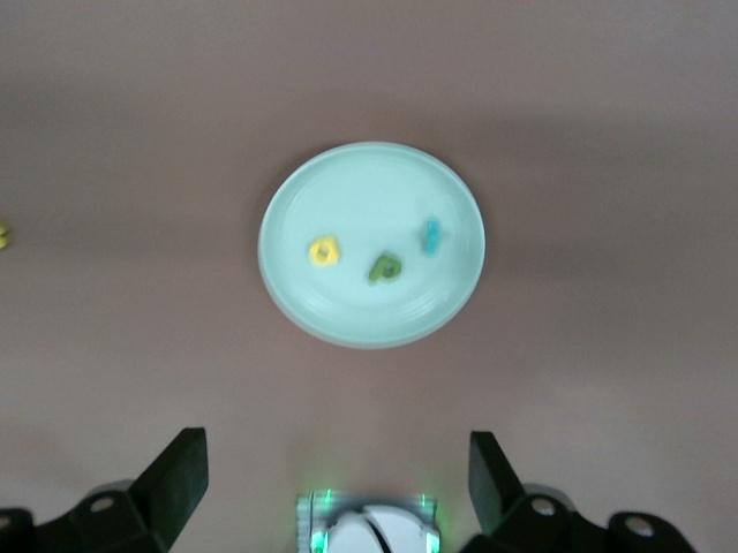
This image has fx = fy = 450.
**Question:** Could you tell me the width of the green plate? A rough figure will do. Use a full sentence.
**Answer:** The real-world width of the green plate is close to 8 inches.

